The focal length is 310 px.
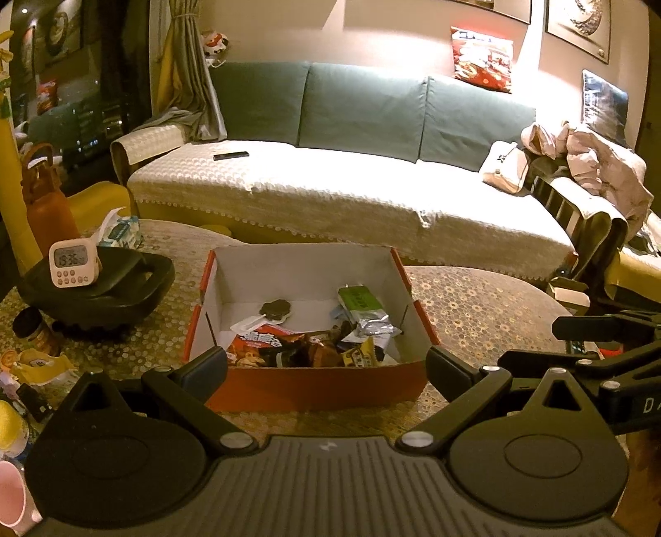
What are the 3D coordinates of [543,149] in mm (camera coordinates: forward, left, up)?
(1092, -1003, 585)

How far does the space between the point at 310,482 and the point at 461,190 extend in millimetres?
1330

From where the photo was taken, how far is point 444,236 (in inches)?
41.20

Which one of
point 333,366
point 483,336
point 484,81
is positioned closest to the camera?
point 333,366

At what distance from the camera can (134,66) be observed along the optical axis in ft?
4.43

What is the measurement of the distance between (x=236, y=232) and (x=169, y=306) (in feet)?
2.52

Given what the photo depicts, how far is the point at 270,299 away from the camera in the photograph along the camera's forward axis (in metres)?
0.51

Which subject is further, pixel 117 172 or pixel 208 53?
pixel 208 53

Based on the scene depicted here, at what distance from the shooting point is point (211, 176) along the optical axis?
44.85 inches

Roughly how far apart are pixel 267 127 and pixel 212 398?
1.55 meters

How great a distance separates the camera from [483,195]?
3.829 ft

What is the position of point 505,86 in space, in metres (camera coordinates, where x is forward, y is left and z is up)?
(1.231, -0.962, 1.013)

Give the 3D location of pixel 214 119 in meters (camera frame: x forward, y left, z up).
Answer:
(1.474, 0.619, 0.860)

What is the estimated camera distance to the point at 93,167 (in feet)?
4.44

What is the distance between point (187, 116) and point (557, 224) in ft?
6.26

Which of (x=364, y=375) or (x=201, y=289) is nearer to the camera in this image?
(x=364, y=375)

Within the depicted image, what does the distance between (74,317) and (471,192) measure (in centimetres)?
135.2

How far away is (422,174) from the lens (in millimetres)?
1309

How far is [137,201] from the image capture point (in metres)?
1.23

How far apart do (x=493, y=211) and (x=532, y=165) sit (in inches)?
19.16

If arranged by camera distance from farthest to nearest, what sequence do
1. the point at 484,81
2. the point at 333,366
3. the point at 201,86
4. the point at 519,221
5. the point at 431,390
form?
the point at 201,86
the point at 484,81
the point at 519,221
the point at 431,390
the point at 333,366

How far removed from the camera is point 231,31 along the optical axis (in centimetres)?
140.4

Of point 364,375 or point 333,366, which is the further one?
point 333,366
